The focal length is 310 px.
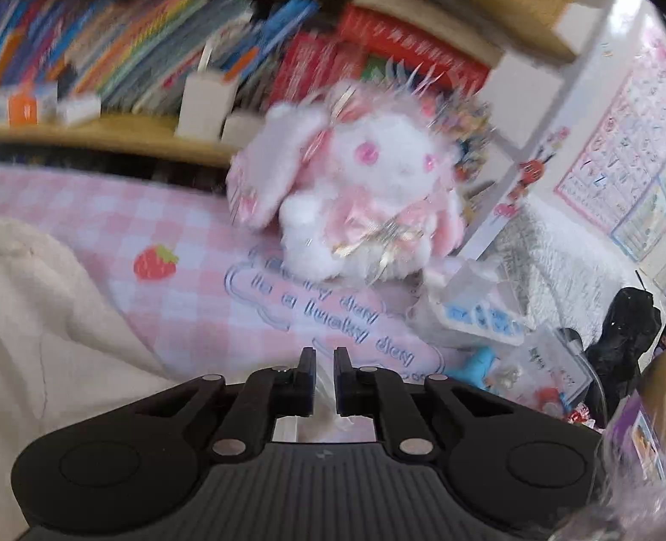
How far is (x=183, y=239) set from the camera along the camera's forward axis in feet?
0.869

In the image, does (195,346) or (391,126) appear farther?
(391,126)

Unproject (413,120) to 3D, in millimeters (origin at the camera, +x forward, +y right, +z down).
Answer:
(242, 69, -126)

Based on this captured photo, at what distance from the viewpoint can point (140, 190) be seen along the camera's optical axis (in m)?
0.284

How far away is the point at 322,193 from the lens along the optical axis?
250mm

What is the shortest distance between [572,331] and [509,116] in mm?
570

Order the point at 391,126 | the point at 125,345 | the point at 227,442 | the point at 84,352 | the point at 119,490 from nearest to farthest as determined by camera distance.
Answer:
the point at 119,490
the point at 227,442
the point at 84,352
the point at 125,345
the point at 391,126

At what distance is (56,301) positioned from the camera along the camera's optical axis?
0.554 ft

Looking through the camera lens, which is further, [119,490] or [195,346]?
[195,346]

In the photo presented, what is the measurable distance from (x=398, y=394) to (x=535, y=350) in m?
0.263

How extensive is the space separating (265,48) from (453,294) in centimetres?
32.8

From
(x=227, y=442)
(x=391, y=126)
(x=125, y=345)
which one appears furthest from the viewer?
(x=391, y=126)

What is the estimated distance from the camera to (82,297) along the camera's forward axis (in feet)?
0.609

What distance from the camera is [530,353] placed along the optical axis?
263mm

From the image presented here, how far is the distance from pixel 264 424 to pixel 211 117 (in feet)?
1.084

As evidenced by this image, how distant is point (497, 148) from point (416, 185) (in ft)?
0.652

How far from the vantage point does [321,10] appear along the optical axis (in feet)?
0.876

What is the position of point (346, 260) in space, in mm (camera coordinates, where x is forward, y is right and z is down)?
(267, 11, -8)

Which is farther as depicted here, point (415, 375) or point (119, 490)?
point (415, 375)

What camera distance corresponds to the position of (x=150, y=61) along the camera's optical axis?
26.9 cm

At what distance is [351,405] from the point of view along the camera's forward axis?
9.0 cm

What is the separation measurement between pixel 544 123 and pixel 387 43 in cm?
20.9

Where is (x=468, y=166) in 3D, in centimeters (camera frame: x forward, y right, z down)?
(38.6, 18.4, -14.0)
